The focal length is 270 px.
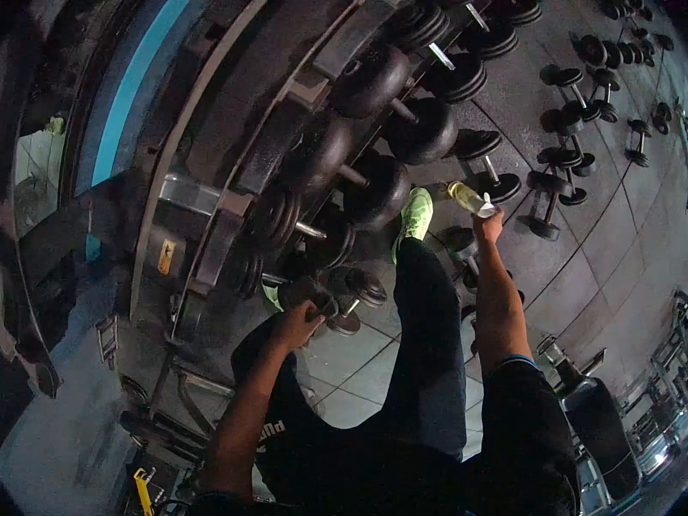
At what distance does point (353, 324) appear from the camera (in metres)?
1.04

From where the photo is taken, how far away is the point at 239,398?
1.236ft

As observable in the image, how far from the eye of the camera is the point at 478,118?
778 mm

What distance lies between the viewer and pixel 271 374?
1.434 ft

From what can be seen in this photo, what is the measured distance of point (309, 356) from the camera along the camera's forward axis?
1302mm

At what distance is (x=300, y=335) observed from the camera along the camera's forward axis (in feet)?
1.77

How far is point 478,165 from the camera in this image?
852 millimetres

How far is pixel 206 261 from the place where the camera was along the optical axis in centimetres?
43.4

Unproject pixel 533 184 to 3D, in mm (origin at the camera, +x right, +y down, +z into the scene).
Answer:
(787, -309, 868)

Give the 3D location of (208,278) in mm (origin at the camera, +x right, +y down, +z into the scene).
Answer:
(-243, 36, 435)

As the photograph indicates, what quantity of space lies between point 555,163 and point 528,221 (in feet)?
0.98

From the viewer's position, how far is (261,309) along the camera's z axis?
1.10m

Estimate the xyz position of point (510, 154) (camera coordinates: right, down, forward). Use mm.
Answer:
(644, -403, 830)
